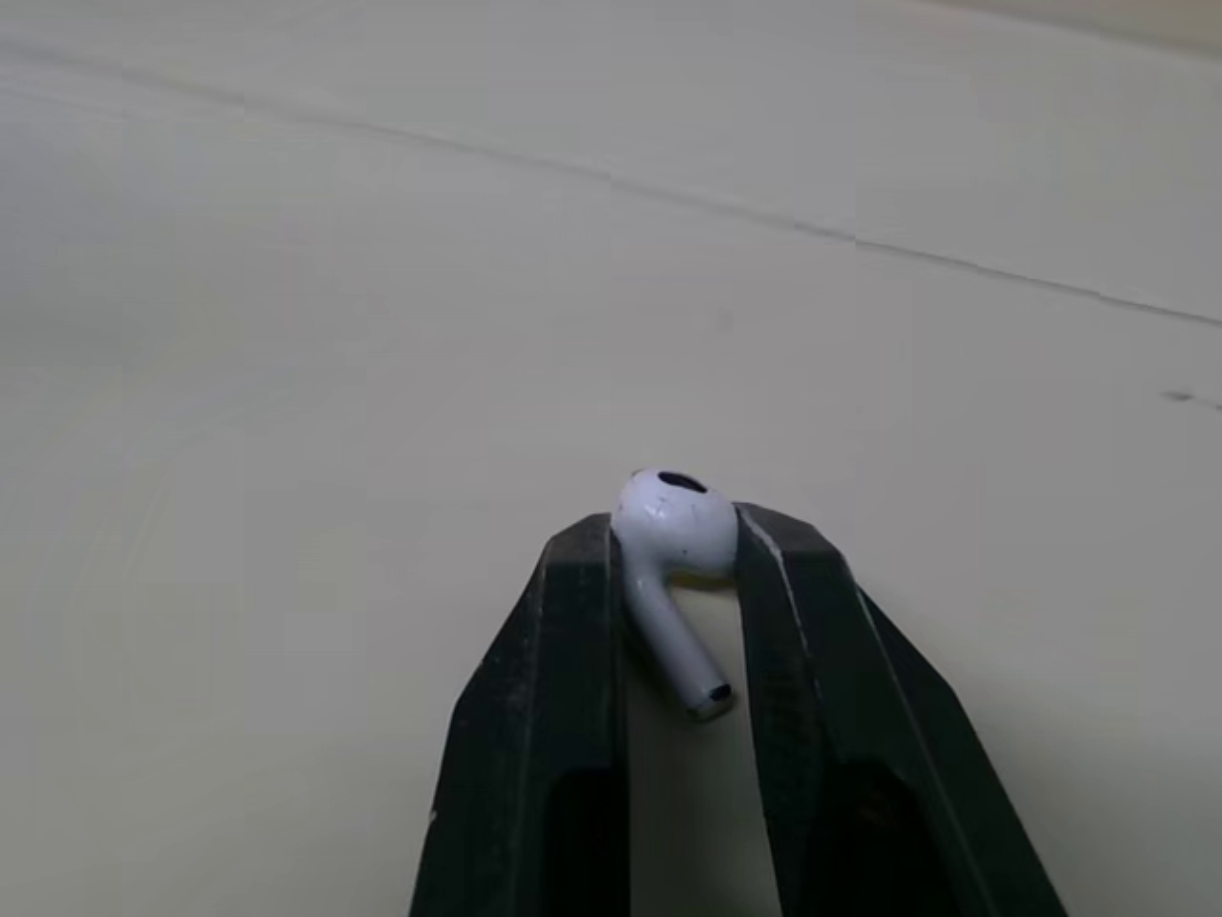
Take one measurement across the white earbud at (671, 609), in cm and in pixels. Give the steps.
Actual span ≈ 2.7 cm
Edges: (669, 685), (676, 471)
Span in the image = √((676 − 669)² + (685 − 471)²) = 214 px
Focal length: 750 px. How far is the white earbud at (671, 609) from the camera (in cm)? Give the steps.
Distance from the camera = focal length × actual span ÷ span in the image = 750 × 2.7 ÷ 214 = 9.5 cm
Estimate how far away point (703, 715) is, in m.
0.089
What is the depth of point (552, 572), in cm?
7.5
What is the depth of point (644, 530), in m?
0.093
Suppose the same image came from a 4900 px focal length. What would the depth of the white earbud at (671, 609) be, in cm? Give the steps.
Distance from the camera = focal length × actual span ÷ span in the image = 4900 × 2.7 ÷ 214 = 61.8 cm
